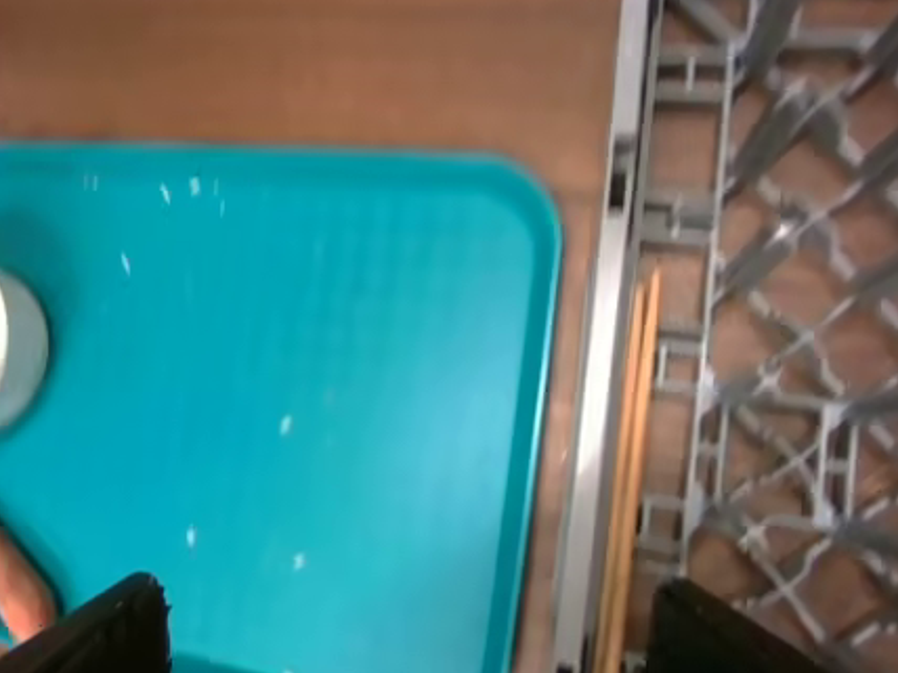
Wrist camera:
Prompt: How far should I advance the hand so its fingertips are level with the chopsticks at [632, 472] in cm?
Response: 18.3 cm

Prompt: Please say if the chopsticks at [632, 472] is on the left or right of the tool.
Response: right

